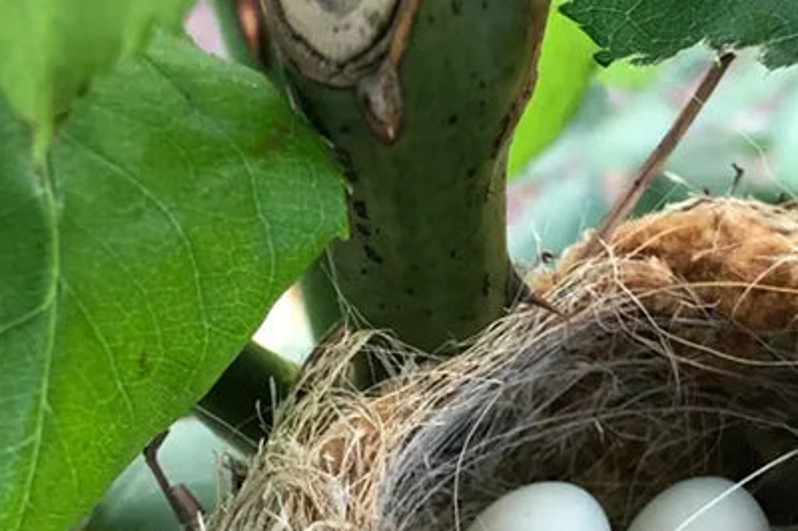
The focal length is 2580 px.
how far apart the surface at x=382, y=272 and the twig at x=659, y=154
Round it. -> About 0.04m.
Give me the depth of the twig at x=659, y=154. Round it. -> About 0.24m.
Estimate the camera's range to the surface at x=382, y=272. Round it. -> About 0.22m.
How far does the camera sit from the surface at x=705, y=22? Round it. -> About 0.23m.
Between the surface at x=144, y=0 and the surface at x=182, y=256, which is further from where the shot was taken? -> The surface at x=182, y=256.
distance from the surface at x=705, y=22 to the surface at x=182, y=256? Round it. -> About 0.07m.
